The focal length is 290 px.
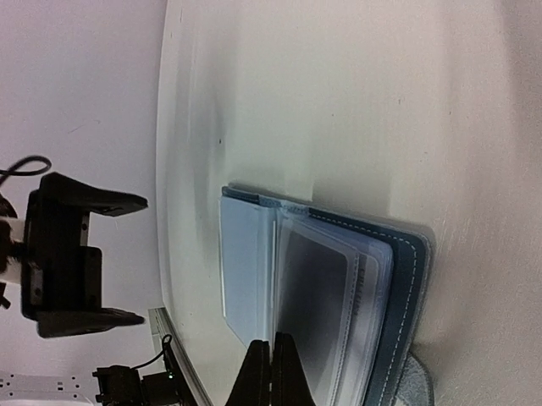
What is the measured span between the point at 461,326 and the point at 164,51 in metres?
0.53

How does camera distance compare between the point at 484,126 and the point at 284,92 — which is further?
the point at 284,92

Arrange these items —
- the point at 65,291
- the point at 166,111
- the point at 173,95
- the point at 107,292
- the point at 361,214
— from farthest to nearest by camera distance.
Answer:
the point at 107,292, the point at 166,111, the point at 173,95, the point at 65,291, the point at 361,214

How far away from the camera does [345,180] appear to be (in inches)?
4.28

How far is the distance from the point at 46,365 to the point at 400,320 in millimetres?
769

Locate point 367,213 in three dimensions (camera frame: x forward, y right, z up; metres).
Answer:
(0.101, 0.037, -0.004)

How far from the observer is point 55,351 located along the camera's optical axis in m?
0.49

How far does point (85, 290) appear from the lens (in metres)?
0.20

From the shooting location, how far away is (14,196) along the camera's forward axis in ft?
1.31

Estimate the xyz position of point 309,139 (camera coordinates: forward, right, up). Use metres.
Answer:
(0.127, 0.020, 0.029)

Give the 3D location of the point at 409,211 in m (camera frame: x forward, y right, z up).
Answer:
(0.085, 0.046, -0.002)

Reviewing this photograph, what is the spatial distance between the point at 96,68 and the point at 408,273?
1.857ft

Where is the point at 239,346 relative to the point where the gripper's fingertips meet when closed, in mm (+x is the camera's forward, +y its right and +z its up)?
(123, -20, -64)

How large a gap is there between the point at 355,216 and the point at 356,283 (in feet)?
0.09

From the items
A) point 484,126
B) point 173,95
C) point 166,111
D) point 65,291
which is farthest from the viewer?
point 166,111

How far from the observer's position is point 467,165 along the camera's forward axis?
66mm

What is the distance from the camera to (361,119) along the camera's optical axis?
100 mm

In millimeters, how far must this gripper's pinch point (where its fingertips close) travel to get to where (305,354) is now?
31

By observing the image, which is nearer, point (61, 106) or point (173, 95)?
point (173, 95)

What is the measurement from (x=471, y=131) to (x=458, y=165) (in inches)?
0.41

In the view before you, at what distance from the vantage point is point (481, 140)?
2.43 inches

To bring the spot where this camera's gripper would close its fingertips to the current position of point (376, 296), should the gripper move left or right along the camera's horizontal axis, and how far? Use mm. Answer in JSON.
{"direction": "right", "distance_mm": 35}

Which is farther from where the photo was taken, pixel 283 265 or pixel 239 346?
pixel 239 346

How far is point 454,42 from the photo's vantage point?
0.06 metres

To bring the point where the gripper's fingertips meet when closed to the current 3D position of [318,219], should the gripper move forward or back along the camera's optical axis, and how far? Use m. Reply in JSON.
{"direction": "forward", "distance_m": 0.028}

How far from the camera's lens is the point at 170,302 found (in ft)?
1.63

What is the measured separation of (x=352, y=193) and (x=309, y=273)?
3.6 centimetres
